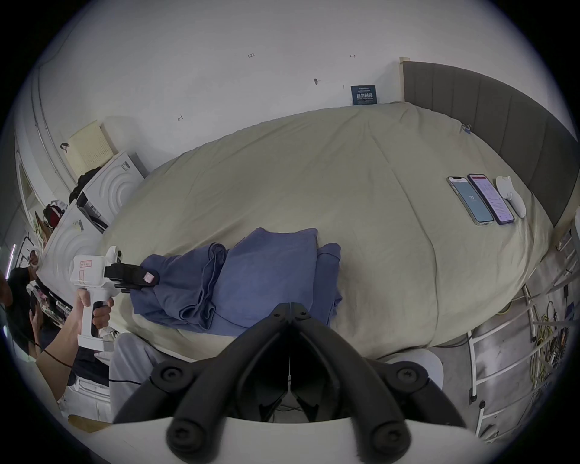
Seen from the camera, the surface at 250,91 lies at a depth of 83.9 centimeters.
Checking the surface at 333,226 against the surface at 379,330, the one with less depth is the surface at 379,330.
The segment joining the surface at 409,196 and the surface at 375,195 has a length of 7.3 centimeters.
The camera depth at the surface at 409,196 is 28.6 centimeters.
The direct distance between the surface at 333,226 and the surface at 307,93 works out to 104.9 centimeters.
Measured from the camera, the surface at 207,130 is 102.0 centimeters away.
When the surface at 375,195 and the surface at 307,93 are compared by distance to the camera, the closer is the surface at 375,195.
The surface at 207,130 and the surface at 379,330 are 140.8 centimeters apart.
